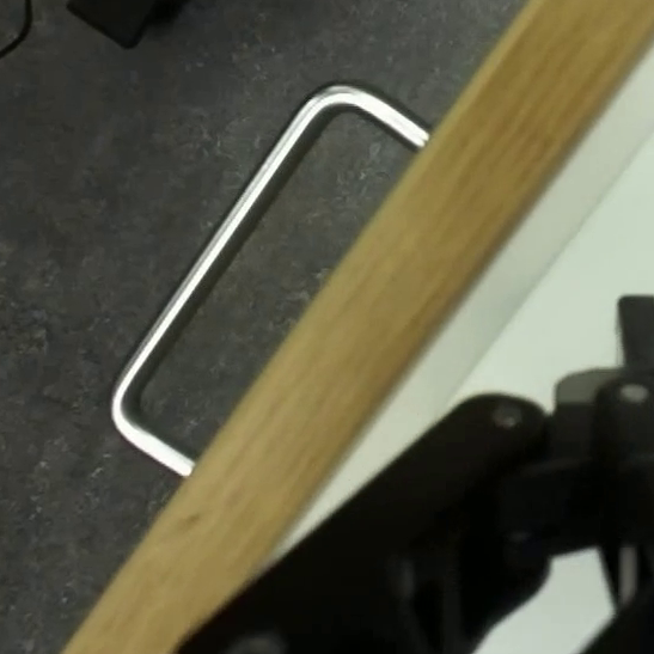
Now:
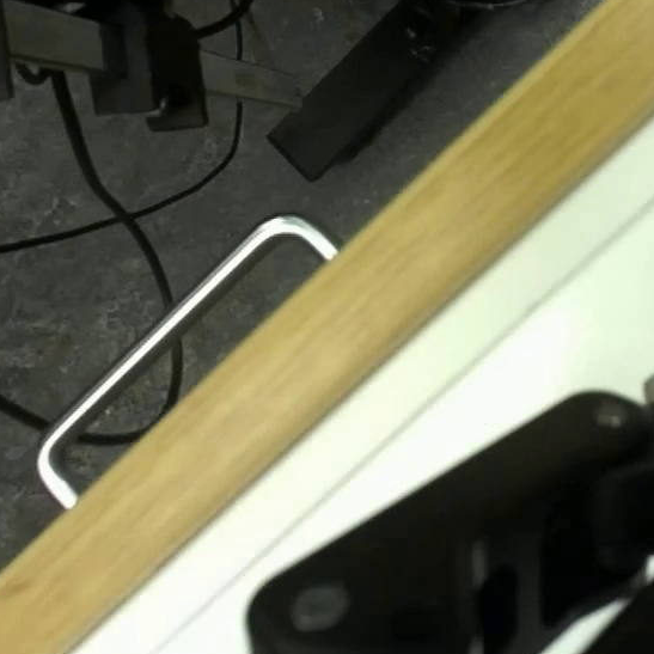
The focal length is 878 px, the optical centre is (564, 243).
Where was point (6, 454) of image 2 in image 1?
out of view
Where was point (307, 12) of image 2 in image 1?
out of view
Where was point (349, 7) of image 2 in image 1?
out of view
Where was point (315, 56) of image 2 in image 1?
out of view
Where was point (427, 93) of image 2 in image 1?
out of view
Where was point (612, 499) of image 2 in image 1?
on the gripper
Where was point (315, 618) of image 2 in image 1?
on the gripper
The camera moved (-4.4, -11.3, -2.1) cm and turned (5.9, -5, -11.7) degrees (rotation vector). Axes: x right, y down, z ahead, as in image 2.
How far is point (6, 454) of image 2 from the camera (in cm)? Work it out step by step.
In image 1: out of view, so can't triangulate
Estimated depth ≈ 107.2 cm
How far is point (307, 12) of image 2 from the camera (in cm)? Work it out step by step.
In image 1: out of view, so can't triangulate
Estimated depth ≈ 101.0 cm
